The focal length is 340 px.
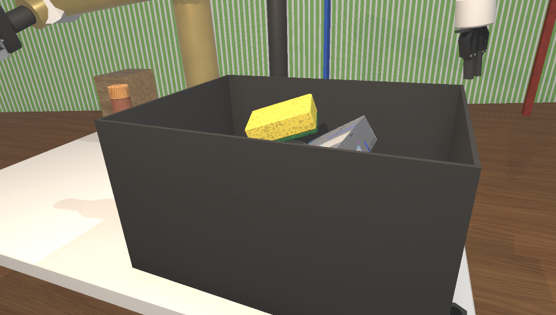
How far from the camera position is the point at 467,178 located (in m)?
0.258

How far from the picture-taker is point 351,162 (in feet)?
0.958

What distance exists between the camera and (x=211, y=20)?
0.719 m

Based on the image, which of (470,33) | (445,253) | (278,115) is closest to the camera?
(445,253)

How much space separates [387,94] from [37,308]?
137.5 centimetres

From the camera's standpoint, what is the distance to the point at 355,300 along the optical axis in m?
0.348

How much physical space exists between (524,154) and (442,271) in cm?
244.8

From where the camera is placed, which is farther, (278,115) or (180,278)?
(278,115)

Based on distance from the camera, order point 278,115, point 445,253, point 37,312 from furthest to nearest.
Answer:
point 37,312 → point 278,115 → point 445,253

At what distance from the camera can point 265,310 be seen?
410mm

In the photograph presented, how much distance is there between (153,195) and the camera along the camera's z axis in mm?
413

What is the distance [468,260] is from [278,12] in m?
1.221

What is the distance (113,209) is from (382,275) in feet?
1.690

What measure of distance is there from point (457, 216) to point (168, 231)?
32.1cm

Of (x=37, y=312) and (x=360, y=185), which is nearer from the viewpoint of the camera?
(x=360, y=185)

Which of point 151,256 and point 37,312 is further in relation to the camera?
point 37,312

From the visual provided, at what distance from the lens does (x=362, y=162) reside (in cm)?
28.8

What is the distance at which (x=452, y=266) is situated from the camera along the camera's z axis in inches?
11.42

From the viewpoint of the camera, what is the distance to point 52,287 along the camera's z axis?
1.305 m

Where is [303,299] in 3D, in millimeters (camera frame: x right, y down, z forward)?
(28, 156, 377)

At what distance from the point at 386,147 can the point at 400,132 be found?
0.036 meters

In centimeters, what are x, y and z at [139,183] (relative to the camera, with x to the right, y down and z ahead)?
(-16.6, 3.1, 41.5)

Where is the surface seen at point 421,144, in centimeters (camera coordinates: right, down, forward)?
(23.1, -2.2, 55.3)
